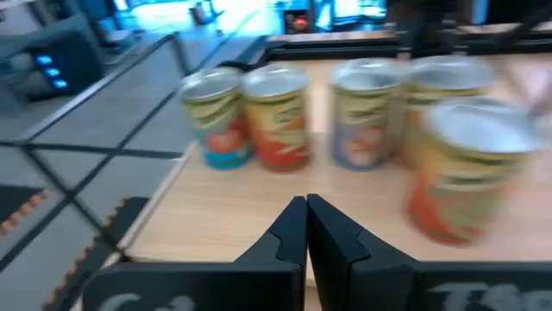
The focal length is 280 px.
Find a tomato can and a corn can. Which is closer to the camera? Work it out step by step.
Tomato can: at (481, 135), depth: about 17.6 cm
Corn can: at (445, 77), depth: about 24.0 cm
Comparison: 17.6 < 24.0
Closer to the camera: tomato can
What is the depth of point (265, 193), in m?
0.296
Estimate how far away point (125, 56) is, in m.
3.272
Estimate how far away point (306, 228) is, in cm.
7.8
